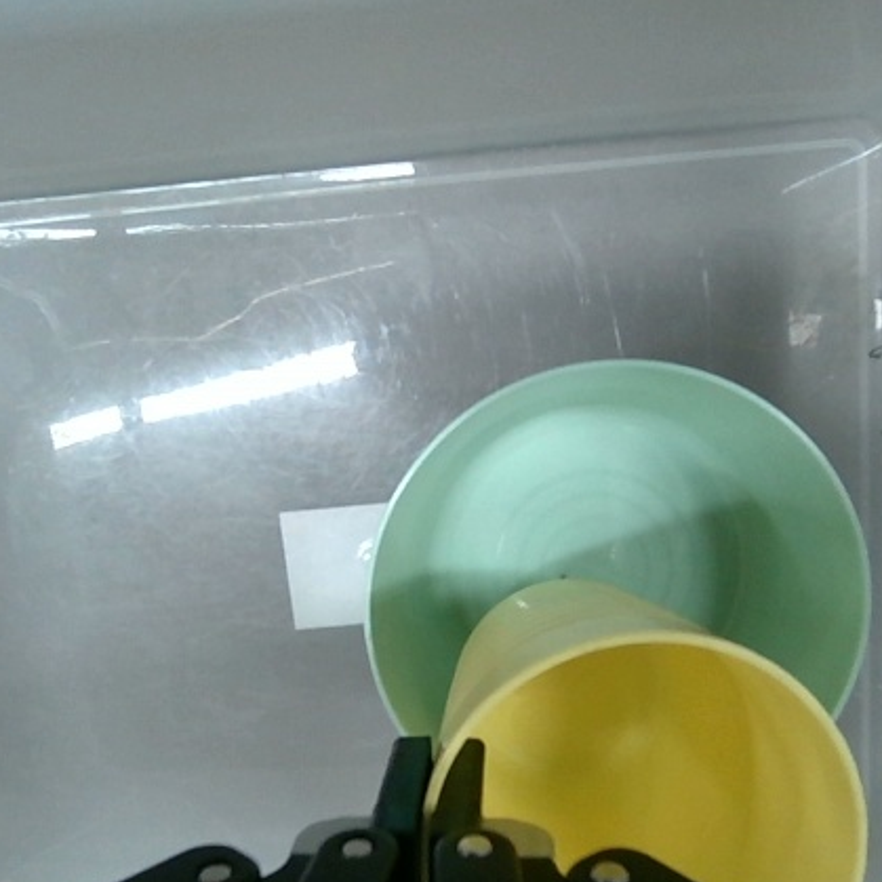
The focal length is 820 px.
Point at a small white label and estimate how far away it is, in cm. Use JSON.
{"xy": [327, 542], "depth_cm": 23.7}
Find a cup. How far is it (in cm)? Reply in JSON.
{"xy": [636, 731], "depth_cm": 20.6}
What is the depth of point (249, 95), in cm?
18.6
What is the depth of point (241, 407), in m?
0.229
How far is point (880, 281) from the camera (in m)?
0.223
